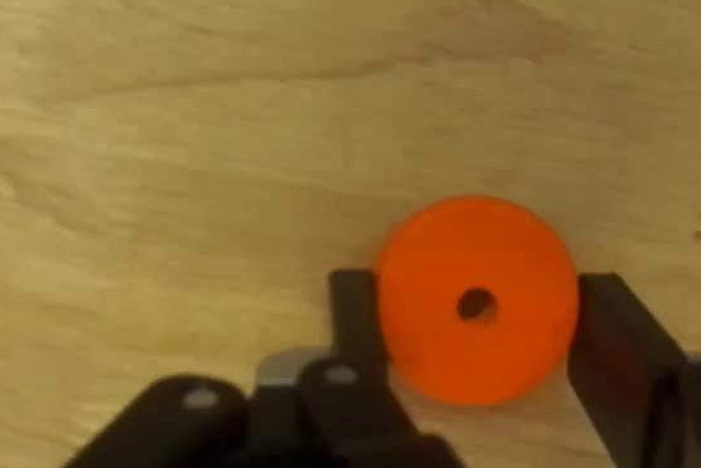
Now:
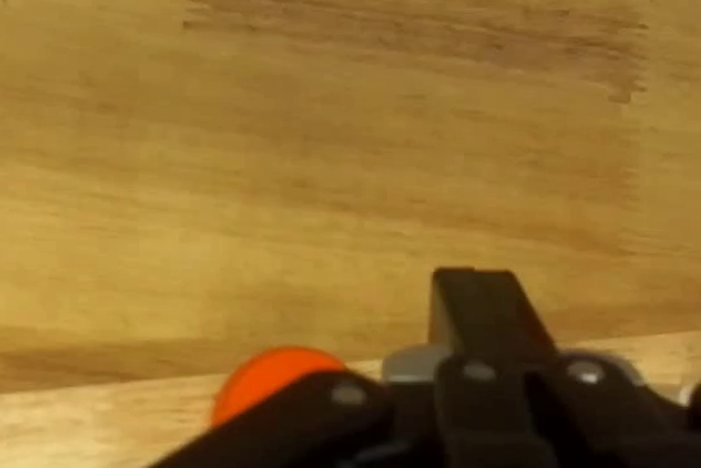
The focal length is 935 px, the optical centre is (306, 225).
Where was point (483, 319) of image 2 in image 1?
on the gripper
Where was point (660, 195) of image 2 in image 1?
out of view
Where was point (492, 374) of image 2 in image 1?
on the gripper
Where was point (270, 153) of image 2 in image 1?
out of view
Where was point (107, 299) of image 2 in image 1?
out of view
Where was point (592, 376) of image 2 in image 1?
on the gripper
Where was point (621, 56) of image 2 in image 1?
out of view
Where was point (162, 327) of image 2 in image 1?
out of view
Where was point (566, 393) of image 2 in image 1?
on the gripper
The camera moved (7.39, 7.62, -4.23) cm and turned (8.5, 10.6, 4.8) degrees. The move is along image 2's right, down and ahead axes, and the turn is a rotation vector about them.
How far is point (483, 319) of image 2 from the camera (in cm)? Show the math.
Same point in image 1: it moves with the camera, so can't triangulate
Depth by eye ~ 14.5 cm
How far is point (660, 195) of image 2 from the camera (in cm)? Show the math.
Same point in image 1: out of view, so can't triangulate
Depth by eye ~ 26.9 cm
